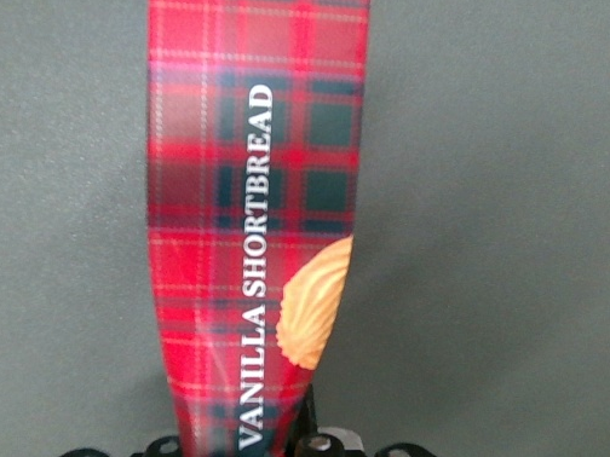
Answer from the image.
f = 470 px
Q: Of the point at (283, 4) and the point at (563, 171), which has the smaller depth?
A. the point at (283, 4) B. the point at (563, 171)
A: A
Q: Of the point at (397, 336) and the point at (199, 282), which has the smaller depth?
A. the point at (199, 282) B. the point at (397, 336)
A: A
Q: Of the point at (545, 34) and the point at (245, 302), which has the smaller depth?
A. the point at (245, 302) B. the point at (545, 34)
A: A
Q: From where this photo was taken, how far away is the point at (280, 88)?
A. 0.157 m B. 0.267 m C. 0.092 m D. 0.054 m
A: C
